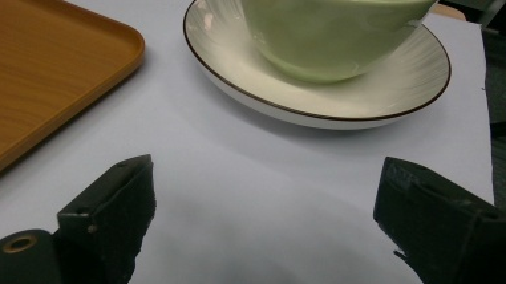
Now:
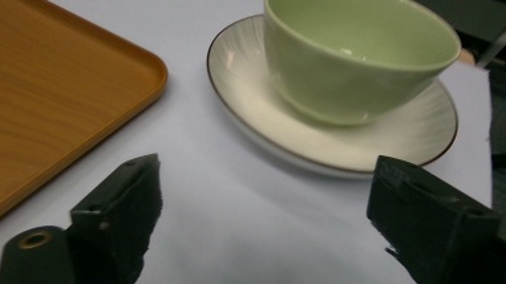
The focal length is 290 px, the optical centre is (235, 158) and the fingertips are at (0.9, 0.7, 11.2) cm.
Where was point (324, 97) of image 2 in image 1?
[308, 49]
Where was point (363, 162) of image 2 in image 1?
[354, 116]
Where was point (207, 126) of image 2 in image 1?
[190, 94]
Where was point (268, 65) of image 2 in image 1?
[249, 30]
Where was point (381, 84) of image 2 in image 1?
[363, 26]
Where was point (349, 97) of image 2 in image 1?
[334, 45]
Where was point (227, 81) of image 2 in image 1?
[208, 48]
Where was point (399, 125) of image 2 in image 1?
[389, 78]
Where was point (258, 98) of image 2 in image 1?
[242, 64]
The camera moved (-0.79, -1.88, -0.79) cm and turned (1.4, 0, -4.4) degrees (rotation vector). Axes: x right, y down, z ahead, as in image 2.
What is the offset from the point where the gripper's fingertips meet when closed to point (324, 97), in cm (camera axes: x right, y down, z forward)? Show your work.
Match in image 1: (308, 49)
Lens distortion: small
With the camera's turn undone = (308, 49) rotated by (-1.4, 0, 4.4) degrees = (315, 63)
Shift in y = 63 - 97 = -34 px
Pixels from centre = 63 - 158 = -95 px
Depth = (focal length * move down - pixels from centre * move ahead) / shift = (290 * (-1.88) - (-95) * (-0.79)) / (-34) = (-545.2 - 75.05) / (-34) = -620.25 / (-34) = 18.2 cm
Right of the camera = (x - centre x) * depth / focal length = (324 - 235) * 18.2 / 290 = 5.6 cm
Down from the camera = (y - centre y) * depth / focal length = (97 - 158) * 18.2 / 290 = -3.8 cm
From the fingertips = (right, down, depth) - fingertips = (5.6, -3.8, 18.2) - (0.9, 0.7, 11.2) = (4.7, -4.5, 7.0) cm
Between the fingers? no
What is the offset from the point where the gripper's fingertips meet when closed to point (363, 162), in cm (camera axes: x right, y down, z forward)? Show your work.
Match in image 1: (354, 116)
Lens distortion: small
With the camera's turn undone = (354, 116) rotated by (-1.4, 0, 4.4) degrees = (356, 132)
Shift in y = 132 - 162 = -30 px
Pixels from centre = 132 - 158 = -26 px
Depth = (focal length * move down - pixels from centre * move ahead) / shift = (290 * (-1.88) - (-26) * (-0.79)) / (-30) = (-545.2 - 20.54) / (-30) = -565.74 / (-30) = 18.9 cm
Right of the camera = (x - centre x) * depth / focal length = (363 - 235) * 18.9 / 290 = 8.3 cm
Down from the camera = (y - centre y) * depth / focal length = (162 - 158) * 18.9 / 290 = 0.3 cm
From the fingertips = (right, down, depth) - fingertips = (8.3, 0.3, 18.9) - (0.9, 0.7, 11.2) = (7.4, -0.4, 7.7) cm
Between the fingers? no
